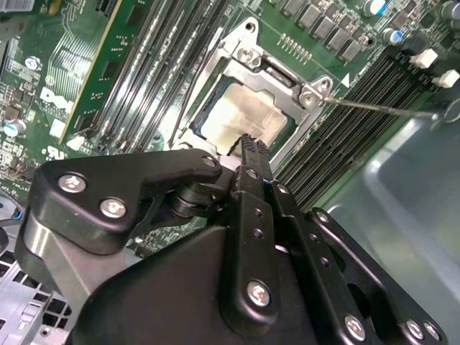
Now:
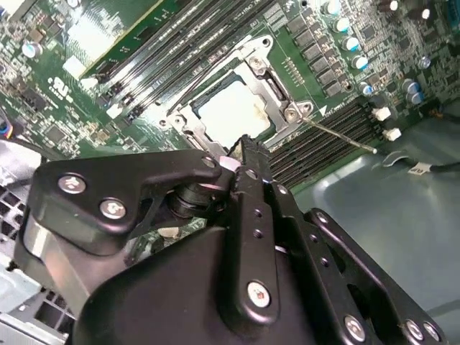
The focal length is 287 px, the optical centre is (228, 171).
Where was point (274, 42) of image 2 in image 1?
[259, 23]
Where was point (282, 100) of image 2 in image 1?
[292, 86]
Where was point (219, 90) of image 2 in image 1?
[216, 101]
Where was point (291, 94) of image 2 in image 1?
[300, 75]
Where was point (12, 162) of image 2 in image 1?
hidden
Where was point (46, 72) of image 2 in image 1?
[37, 145]
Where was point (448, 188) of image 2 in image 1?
out of view
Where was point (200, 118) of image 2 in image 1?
[206, 139]
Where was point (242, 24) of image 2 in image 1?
[214, 16]
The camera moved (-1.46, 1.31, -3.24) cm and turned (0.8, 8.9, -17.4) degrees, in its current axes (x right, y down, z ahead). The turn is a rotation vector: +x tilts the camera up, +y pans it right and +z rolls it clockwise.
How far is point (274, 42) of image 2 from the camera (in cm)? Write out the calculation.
Match in image 1: (259, 23)
Lens distortion: small
With the camera's turn undone = (259, 23) rotated by (-0.8, -8.9, 17.4) degrees = (256, 39)
Shift in x = 256 - 274 = -18 px
Pixels from centre = 256 - 228 = 28 px
Depth = (focal length * move right - pixels from centre * move ahead) / shift = (287 * (-1.46) - 28 * (-3.24)) / (-18) = (-419.02 - (-90.72)) / (-18) = -328.3 / (-18) = 18.2 cm
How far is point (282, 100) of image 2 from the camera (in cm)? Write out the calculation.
Match in image 1: (292, 86)
Lens distortion: small
With the camera's turn undone = (292, 86) rotated by (-0.8, -8.9, 17.4) degrees = (268, 108)
Shift in x = 268 - 282 = -14 px
Pixels from centre = 268 - 228 = 40 px
Depth = (focal length * move right - pixels from centre * move ahead) / shift = (287 * (-1.46) - 40 * (-3.24)) / (-14) = (-419.02 - (-129.6)) / (-14) = -289.42 / (-14) = 20.7 cm
